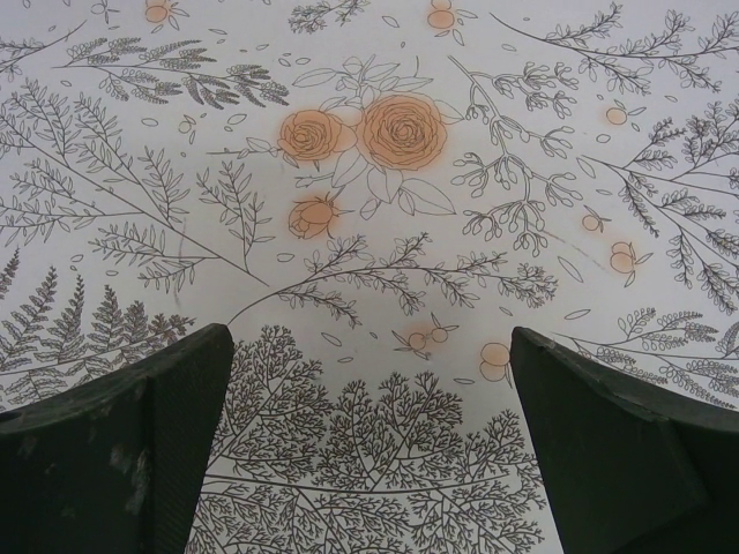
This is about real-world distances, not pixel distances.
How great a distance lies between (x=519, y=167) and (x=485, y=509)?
137 mm

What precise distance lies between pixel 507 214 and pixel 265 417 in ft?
0.418

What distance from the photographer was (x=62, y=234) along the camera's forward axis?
0.624 ft

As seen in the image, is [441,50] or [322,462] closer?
[322,462]

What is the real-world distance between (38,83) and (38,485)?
0.221m

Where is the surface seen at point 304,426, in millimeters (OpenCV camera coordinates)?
(-23, 55, 168)

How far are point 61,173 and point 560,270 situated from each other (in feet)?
0.717

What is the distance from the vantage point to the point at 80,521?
0.228 feet

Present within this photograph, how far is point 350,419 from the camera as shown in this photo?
0.169 m

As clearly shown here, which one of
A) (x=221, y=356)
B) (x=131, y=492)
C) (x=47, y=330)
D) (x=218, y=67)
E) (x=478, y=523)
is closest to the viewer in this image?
(x=131, y=492)

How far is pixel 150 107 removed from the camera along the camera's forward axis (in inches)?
8.13

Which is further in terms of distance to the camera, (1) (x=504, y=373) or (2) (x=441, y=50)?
(2) (x=441, y=50)

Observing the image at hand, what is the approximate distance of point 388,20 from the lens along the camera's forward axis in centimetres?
21.8

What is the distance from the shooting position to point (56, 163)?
0.199 m

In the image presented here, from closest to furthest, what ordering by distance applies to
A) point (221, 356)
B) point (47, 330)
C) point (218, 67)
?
point (221, 356) < point (47, 330) < point (218, 67)

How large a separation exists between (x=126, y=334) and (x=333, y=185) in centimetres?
10.3

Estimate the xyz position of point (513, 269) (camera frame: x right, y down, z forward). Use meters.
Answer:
(0.060, -0.003, 0.184)

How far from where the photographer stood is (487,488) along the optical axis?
16.2 centimetres

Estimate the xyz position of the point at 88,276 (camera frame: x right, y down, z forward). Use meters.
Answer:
(-0.114, -0.001, 0.185)

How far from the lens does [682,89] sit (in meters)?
0.206

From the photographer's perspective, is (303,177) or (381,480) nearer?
(381,480)

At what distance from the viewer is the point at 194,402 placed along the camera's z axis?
0.111 metres

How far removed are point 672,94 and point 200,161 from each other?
21.6 cm
